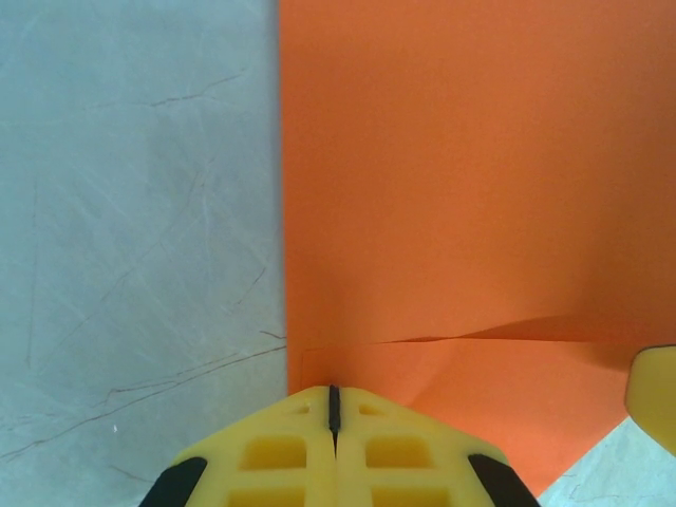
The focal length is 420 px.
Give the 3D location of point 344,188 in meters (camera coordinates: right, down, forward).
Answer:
(0.003, -0.014, 0.086)

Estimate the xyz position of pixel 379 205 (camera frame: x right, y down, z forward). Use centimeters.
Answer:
(1.0, -1.0, 8.8)

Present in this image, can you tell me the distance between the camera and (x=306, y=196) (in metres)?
0.085

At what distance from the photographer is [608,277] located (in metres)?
0.104

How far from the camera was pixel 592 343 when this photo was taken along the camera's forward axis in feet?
0.350

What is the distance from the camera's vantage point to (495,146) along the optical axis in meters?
0.092

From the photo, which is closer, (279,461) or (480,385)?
(279,461)

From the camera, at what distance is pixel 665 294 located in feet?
0.357

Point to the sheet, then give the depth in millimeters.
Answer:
(454, 190), 91 millimeters

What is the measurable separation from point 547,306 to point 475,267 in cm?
2.3

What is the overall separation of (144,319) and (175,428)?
0.082 feet

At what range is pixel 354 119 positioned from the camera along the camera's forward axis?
84 millimetres

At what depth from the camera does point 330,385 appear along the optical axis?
94 mm

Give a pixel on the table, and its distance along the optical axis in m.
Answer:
(127,211), 0.078 m

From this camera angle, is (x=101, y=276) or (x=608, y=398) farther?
(x=608, y=398)

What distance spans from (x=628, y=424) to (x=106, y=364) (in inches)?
5.42

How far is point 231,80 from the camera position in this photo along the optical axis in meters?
0.077

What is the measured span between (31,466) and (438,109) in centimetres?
11.1

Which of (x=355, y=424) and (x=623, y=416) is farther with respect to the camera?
(x=623, y=416)
